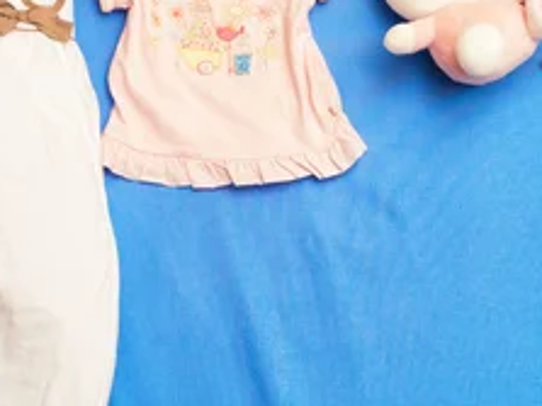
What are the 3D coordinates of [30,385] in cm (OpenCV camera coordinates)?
(-25, 19, 110)

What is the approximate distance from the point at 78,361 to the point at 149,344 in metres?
0.12

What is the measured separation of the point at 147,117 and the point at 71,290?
0.85 ft

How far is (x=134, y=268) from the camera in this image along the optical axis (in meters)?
1.24

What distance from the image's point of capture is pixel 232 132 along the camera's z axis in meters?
1.28

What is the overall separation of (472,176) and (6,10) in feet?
1.96

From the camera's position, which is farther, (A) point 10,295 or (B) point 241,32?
(B) point 241,32

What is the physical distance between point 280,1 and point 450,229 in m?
0.35

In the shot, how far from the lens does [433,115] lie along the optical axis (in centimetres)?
132

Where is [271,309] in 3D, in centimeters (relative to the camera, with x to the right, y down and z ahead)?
(0, 12, 123)

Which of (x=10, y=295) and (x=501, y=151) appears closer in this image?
(x=10, y=295)

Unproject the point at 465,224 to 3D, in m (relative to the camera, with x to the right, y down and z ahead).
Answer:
(0.23, 0.03, 1.29)

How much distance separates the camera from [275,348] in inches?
48.0

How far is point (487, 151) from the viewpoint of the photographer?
1.31 metres

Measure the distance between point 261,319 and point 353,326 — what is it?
4.2 inches

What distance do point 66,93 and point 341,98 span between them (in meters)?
0.34

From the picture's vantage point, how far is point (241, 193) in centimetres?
127

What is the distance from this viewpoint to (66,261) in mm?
1129

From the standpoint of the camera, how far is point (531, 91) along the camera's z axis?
1.34m

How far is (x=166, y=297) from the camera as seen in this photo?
4.04ft
